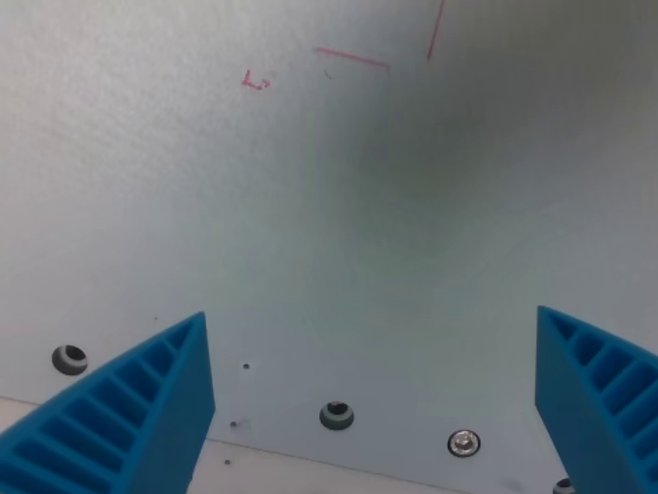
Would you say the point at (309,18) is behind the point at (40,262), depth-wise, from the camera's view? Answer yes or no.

no

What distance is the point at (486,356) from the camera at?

18 inches

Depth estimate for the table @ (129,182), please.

17 inches

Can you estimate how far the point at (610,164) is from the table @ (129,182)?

10 inches

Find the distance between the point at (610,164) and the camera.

16 inches

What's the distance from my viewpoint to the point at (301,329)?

18 inches

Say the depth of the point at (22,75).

16 inches

